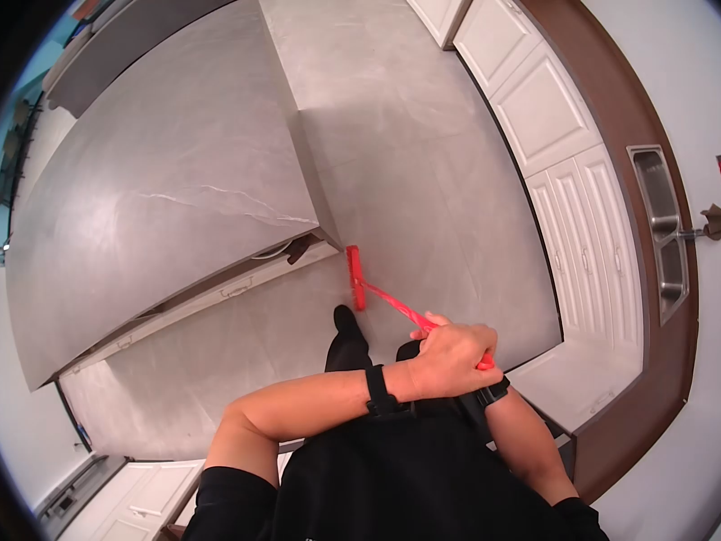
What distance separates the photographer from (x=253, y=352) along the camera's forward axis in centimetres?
138.6

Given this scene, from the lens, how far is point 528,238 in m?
1.423

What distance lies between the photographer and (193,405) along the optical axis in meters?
1.376

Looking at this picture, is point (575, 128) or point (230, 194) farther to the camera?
point (575, 128)

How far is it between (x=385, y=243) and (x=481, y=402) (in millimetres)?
1073

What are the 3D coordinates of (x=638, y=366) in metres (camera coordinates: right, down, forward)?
(1.228, 0.417, 0.701)

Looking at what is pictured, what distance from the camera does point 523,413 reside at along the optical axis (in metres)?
0.354

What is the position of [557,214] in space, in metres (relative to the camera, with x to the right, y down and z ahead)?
(0.989, -0.306, 1.136)

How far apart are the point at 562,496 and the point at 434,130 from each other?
1671mm

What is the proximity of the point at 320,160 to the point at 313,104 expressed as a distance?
400 millimetres

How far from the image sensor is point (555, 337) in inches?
55.36

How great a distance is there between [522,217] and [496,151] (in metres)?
0.430

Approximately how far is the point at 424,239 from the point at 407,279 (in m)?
0.227

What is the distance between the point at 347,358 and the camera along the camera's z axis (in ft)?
3.108

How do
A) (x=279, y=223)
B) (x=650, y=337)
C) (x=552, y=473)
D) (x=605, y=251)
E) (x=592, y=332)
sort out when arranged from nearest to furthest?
(x=552, y=473)
(x=279, y=223)
(x=650, y=337)
(x=605, y=251)
(x=592, y=332)

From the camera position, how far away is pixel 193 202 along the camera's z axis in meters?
0.513

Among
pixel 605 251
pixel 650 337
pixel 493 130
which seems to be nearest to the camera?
pixel 650 337

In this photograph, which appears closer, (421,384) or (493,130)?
(421,384)

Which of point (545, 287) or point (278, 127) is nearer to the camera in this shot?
point (278, 127)

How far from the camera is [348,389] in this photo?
304mm

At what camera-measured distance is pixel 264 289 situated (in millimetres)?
1432

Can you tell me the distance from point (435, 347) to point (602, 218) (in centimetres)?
110.5

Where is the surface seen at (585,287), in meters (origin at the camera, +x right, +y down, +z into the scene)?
(1.123, 0.068, 1.060)
